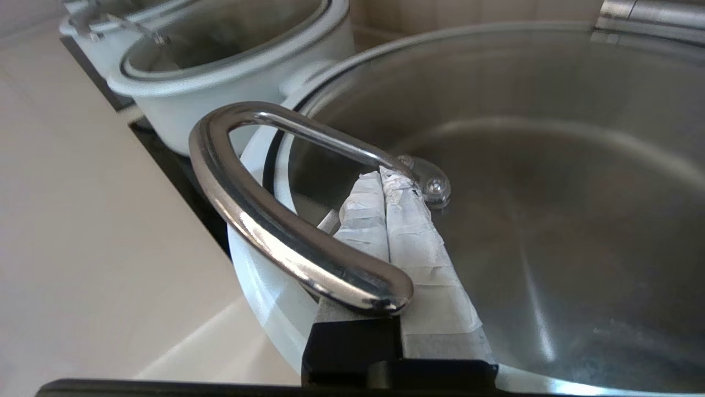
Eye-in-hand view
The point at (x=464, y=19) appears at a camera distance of 476 millimetres.
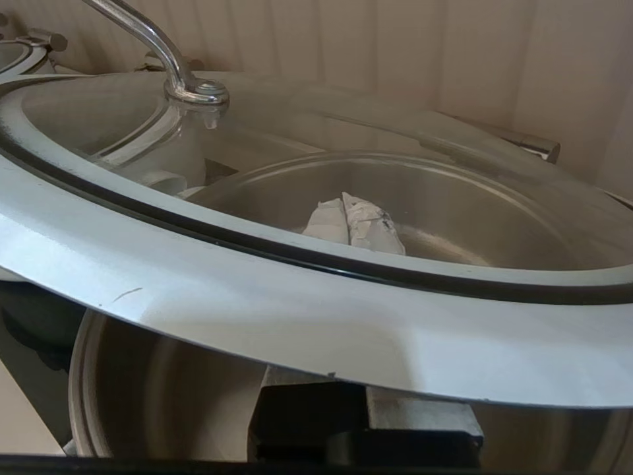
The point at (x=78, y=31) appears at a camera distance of 822 millimetres.
